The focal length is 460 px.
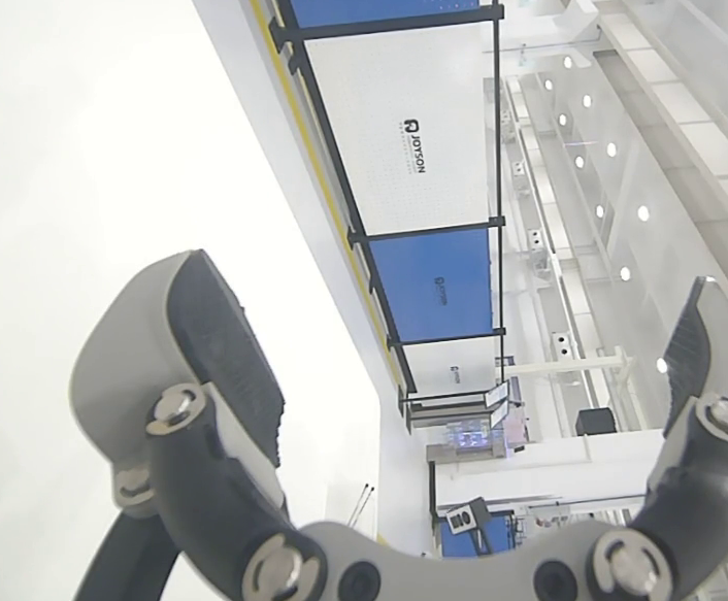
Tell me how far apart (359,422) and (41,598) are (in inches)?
24.30

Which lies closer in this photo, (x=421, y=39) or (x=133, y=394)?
(x=133, y=394)

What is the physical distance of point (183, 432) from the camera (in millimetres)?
84

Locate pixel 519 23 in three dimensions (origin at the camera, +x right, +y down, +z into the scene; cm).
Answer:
(189.8, -339.0, 490.8)

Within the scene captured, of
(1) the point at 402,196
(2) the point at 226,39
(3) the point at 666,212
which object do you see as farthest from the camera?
(3) the point at 666,212

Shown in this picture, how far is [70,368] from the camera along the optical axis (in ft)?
0.916

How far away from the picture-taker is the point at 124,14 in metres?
0.304

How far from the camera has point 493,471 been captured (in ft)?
11.388

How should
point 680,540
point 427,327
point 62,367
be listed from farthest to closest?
point 427,327 → point 62,367 → point 680,540

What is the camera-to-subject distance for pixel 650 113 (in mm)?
4291

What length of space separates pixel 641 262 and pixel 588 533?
16.883ft

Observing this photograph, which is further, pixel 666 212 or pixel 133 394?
pixel 666 212

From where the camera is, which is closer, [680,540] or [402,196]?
[680,540]

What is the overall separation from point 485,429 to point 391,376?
871 millimetres

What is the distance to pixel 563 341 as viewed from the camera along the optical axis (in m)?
4.424

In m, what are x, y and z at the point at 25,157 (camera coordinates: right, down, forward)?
(-0.155, -0.072, 0.246)

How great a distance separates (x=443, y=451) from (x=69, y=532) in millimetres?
3652

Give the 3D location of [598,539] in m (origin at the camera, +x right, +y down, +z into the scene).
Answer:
(0.033, 0.032, 0.063)

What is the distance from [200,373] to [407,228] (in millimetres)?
2357

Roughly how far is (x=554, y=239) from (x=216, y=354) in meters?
5.497

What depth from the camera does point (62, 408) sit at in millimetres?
276

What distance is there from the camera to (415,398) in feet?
11.075

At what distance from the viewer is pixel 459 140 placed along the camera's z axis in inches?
78.66
